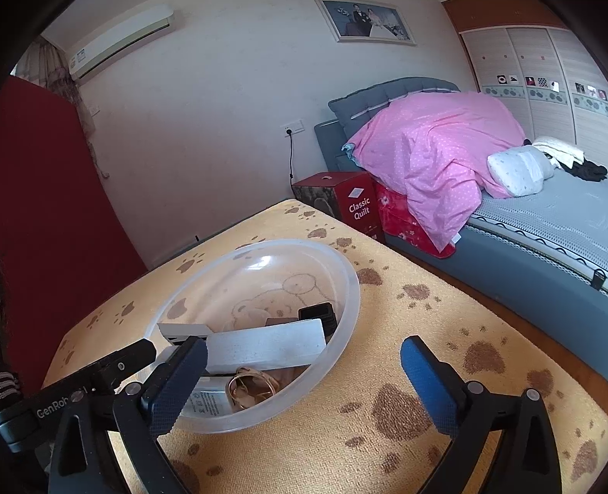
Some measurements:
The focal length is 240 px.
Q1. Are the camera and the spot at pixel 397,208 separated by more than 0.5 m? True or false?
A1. True

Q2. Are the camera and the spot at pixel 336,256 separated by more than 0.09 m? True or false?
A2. True

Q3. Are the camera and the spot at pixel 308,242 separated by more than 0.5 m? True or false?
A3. False

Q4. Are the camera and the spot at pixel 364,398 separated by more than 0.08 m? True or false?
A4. True

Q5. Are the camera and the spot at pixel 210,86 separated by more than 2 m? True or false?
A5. False

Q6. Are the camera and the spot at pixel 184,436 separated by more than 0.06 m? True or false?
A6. True

